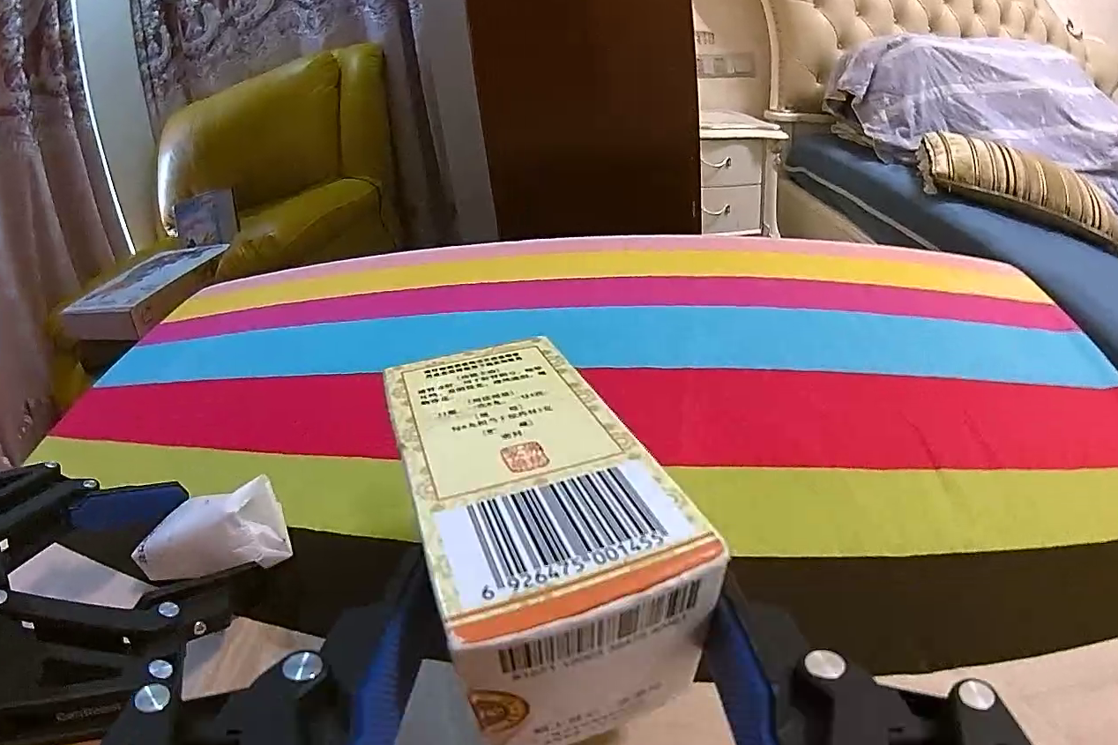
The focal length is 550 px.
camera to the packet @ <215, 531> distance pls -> Approximately 0.166 meters.
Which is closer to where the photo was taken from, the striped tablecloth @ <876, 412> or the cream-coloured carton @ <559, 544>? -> The cream-coloured carton, it seems.
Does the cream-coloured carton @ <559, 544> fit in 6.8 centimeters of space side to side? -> Yep
